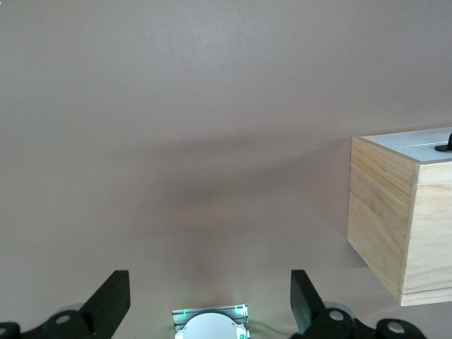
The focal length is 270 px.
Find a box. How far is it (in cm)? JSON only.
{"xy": [400, 178], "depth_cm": 43.3}
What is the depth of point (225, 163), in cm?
58.2
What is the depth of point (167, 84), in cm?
52.3
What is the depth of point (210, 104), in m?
0.539
